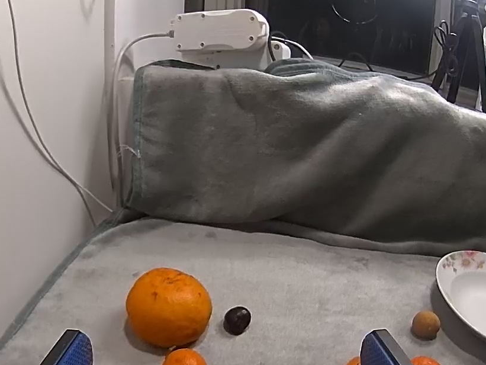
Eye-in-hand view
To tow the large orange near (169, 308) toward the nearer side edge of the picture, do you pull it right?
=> No
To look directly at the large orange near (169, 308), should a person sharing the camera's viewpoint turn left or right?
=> Left
